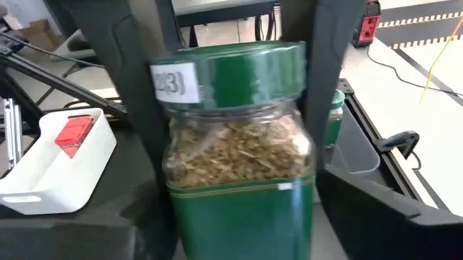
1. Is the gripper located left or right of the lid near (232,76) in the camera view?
Right.
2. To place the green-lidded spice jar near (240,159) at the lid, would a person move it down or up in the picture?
Up.
